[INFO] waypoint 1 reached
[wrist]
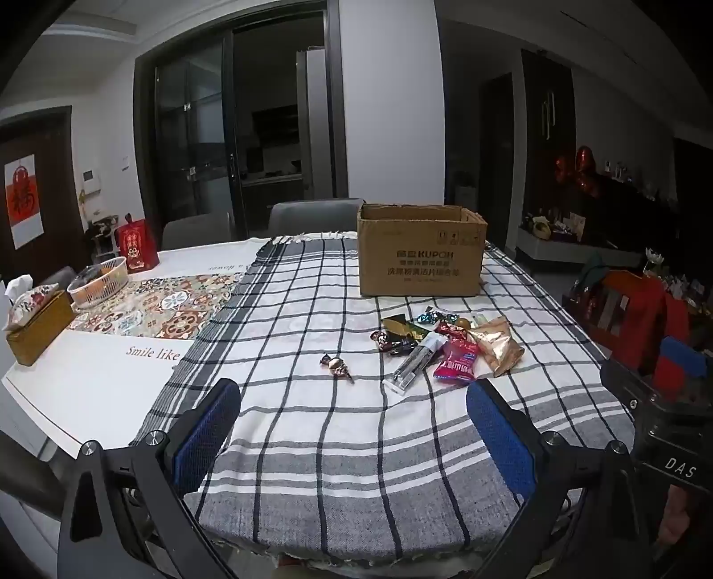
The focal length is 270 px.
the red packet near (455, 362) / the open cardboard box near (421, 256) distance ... 8.4 inches.
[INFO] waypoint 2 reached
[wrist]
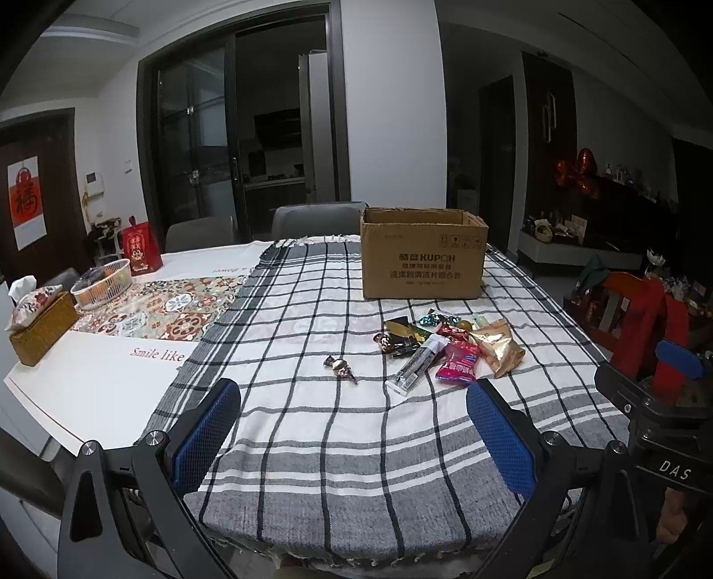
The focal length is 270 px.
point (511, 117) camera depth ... 81.2 inches.
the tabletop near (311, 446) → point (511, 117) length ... 129.3 inches.
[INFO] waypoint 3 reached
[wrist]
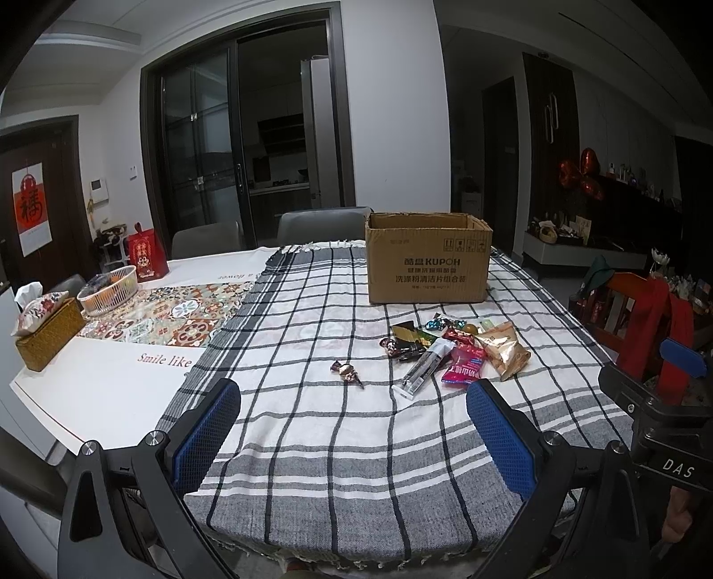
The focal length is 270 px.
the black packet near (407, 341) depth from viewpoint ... 15.6 inches.
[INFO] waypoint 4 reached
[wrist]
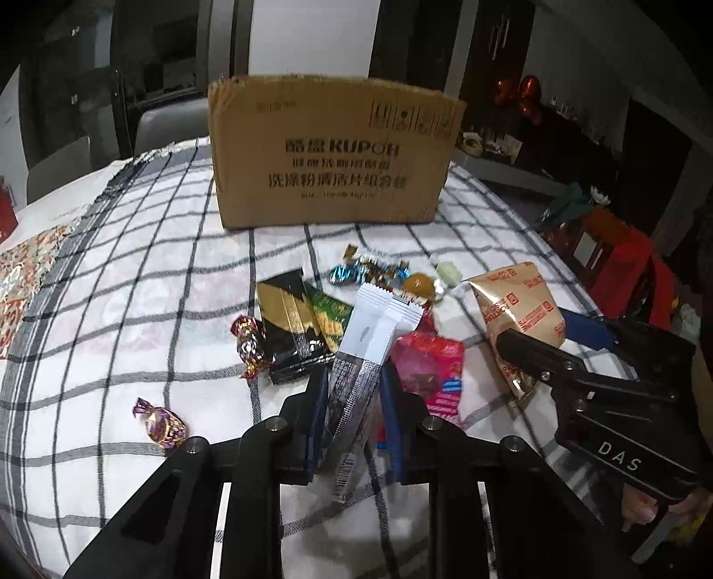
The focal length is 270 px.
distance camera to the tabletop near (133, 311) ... 7.0 inches.
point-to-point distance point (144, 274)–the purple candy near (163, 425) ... 6.3 inches.
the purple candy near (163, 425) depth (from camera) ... 4.6 inches.
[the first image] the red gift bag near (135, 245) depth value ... 28.6 inches.
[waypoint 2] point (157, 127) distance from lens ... 52.5 inches.
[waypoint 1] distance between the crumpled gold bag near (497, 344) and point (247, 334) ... 15.3 inches.
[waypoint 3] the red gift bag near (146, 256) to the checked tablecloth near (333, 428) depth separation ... 18.8 inches.
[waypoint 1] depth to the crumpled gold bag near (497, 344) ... 13.1 inches.
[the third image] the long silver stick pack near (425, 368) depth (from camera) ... 13.4 inches.
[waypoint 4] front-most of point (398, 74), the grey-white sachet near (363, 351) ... The grey-white sachet near (363, 351).
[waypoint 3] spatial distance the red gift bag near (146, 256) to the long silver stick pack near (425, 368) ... 38.1 inches.
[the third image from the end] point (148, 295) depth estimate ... 24.6 inches.
